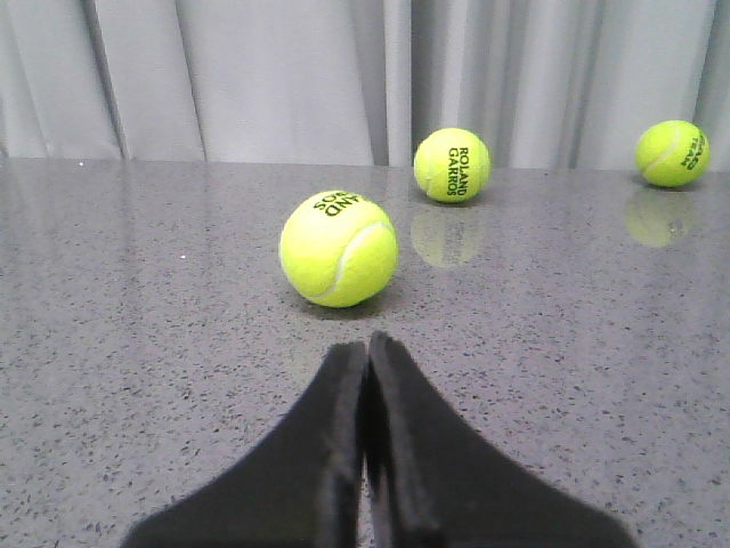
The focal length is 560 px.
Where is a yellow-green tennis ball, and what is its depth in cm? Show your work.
Position in the image: (339, 248)
Edges: (285, 274), (391, 221)
Span in pixels = sqrt((391 - 285)^2 + (274 - 221)^2) = 119 px
Real span: about 6.8 cm
Distance = focal length * real span / span in pixels = 560 * 6.8 / 119 = 32.0 cm
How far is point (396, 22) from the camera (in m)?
0.604
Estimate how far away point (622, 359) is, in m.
0.286
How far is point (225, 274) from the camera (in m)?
0.380
